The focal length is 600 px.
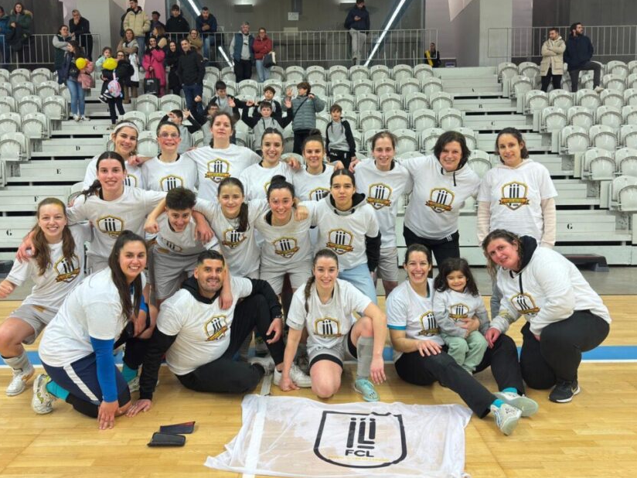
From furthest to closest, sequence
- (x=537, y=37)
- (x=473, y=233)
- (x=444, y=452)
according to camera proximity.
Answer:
(x=537, y=37), (x=473, y=233), (x=444, y=452)

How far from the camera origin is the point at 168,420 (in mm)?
3192

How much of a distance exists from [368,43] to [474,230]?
8.59 meters

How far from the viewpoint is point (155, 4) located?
48.7 ft

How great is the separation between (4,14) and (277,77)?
626 centimetres

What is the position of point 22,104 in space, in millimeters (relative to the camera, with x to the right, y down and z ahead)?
(-4878, -2225, 9762)

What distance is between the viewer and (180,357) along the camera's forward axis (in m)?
3.43

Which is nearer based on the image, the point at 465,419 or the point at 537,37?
the point at 465,419

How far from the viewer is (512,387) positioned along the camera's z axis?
3.35m

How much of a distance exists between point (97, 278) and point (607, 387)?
2972mm

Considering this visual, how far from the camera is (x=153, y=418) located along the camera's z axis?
10.5 feet

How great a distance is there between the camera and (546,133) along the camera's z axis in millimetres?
9338

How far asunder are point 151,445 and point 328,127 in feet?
17.4

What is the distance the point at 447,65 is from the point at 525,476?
538 inches

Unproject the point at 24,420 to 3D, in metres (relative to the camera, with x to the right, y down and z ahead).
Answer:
(-1.57, 0.97, 3.22)

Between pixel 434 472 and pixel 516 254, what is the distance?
128 cm

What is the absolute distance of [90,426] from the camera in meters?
3.13

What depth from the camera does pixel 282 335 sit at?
3696 mm

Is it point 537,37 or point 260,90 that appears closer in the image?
point 260,90

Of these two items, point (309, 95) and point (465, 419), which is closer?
point (465, 419)

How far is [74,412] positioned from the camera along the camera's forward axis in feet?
10.9

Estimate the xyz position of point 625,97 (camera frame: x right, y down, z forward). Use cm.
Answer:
(519, -239, 1021)

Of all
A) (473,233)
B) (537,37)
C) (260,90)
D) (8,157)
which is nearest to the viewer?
(473,233)
